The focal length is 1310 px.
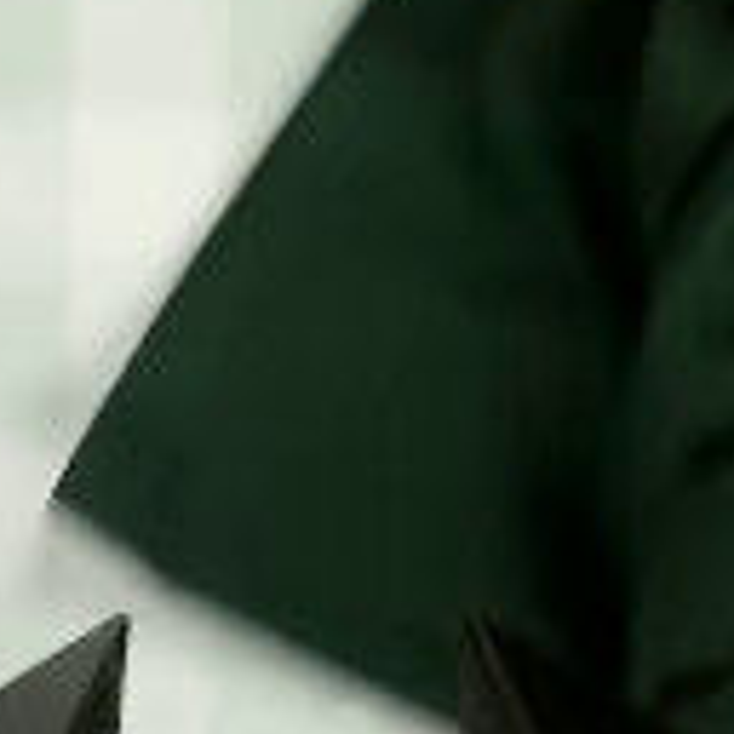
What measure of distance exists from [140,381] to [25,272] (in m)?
0.04

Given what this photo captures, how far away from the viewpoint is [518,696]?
0.537 feet

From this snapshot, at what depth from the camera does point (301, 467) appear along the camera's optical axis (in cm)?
35.6

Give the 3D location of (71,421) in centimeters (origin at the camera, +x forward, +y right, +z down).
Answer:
(35.4, -8.1, 1.5)

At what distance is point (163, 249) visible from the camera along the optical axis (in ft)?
1.17

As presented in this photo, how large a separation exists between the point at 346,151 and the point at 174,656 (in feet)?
0.48

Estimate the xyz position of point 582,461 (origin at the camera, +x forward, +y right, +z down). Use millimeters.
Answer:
(355, 57, 25)

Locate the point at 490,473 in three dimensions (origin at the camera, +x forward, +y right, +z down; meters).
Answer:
(0.357, 0.033, 0.029)

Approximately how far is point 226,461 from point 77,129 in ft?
0.33

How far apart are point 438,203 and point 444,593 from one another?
4.16 inches

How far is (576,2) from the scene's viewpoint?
0.36 meters

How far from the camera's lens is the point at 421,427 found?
0.36 metres

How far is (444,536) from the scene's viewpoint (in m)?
0.35

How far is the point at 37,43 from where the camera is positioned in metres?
0.36

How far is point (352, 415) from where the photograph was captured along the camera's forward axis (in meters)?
0.36

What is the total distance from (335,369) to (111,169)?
0.08 m

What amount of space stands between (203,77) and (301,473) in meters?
0.11

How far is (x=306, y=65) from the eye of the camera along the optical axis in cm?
35.9
